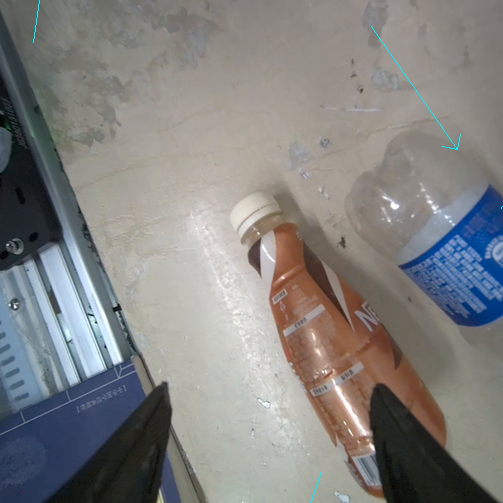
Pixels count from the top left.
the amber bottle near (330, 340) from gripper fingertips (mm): 56
